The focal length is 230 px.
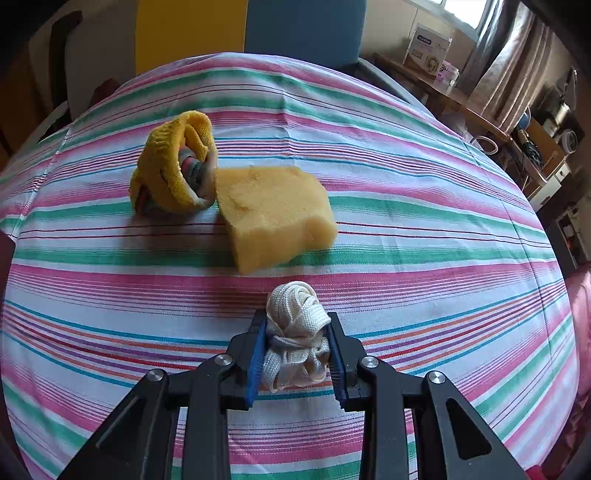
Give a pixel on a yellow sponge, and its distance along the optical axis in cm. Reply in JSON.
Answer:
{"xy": [273, 211], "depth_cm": 11.6}

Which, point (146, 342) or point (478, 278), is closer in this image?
point (146, 342)

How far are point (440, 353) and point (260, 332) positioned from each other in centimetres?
12.2

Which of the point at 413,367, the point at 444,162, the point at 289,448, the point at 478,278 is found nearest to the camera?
the point at 289,448

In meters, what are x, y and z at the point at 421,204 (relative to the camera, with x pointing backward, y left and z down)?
(-0.184, -0.119, -0.051)

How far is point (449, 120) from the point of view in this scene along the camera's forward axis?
581 mm

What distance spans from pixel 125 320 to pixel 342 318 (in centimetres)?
13.2

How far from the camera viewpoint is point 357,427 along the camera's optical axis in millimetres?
97

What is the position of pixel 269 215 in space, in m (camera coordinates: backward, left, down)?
(-0.114, 0.013, -0.022)

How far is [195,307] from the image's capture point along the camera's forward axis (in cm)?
11.9

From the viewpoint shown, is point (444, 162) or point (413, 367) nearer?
point (413, 367)

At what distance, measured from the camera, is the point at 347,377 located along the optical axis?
0.235 feet

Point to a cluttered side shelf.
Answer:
(517, 129)

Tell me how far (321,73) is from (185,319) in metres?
0.317

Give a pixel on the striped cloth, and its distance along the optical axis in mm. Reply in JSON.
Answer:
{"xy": [406, 207], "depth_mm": 179}

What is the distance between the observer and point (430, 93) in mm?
459

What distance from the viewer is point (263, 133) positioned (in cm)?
19.5

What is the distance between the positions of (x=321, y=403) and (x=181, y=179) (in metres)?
0.144

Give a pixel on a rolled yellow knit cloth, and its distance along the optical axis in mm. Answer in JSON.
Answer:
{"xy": [174, 166], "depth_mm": 103}

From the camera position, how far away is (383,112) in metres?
0.248

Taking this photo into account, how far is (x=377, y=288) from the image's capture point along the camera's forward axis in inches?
5.51
